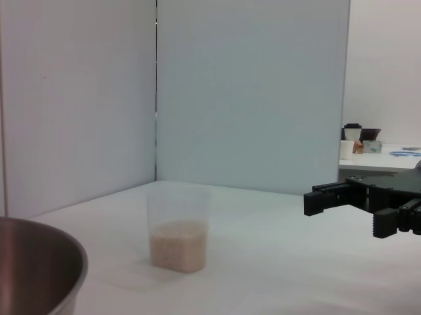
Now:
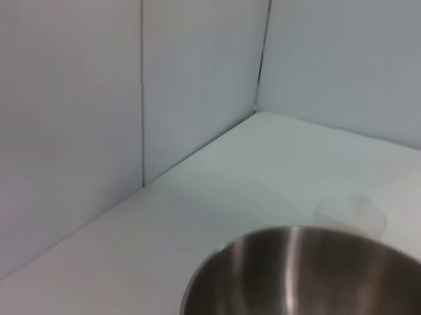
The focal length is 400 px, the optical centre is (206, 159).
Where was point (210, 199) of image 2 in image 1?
[72, 231]
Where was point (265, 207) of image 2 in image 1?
[127, 232]
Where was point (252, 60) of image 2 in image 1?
[145, 131]
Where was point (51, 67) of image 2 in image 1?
out of view
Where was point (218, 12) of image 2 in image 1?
[96, 76]
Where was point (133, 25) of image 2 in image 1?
out of view
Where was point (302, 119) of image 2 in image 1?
[198, 186]
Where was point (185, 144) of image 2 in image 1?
[63, 193]
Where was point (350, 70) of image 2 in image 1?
[230, 135]
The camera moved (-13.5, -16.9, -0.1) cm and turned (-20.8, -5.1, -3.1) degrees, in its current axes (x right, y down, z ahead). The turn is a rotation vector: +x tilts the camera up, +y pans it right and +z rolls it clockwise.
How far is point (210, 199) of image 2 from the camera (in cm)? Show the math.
Same point in image 1: (72, 231)
Lens distortion: small
With the camera's turn undone = (72, 231) rotated by (20.8, 5.1, 3.1) degrees = (111, 78)
Parallax in y = 78 - 199 = -121 px
Pixels from centre = 78 - 159 = -81 px
Depth = (focal length * move down - pixels from centre * move ahead) / parallax = (400 * (-16.9) - (-81) * (-0.1)) / (-121) = (-6760 - 8.1) / (-121) = -6768.1 / (-121) = 55.9 cm
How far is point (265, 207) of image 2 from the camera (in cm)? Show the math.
Same point in image 1: (127, 232)
Lens distortion: small
With the camera's turn undone = (127, 232) rotated by (20.8, 5.1, 3.1) degrees = (164, 82)
Parallax in y = 82 - 207 = -125 px
Pixels from centre = 82 - 159 = -77 px
Depth = (focal length * move down - pixels from centre * move ahead) / parallax = (400 * (-16.9) - (-77) * (-0.1)) / (-125) = (-6760 - 7.7) / (-125) = -6767.7 / (-125) = 54.1 cm
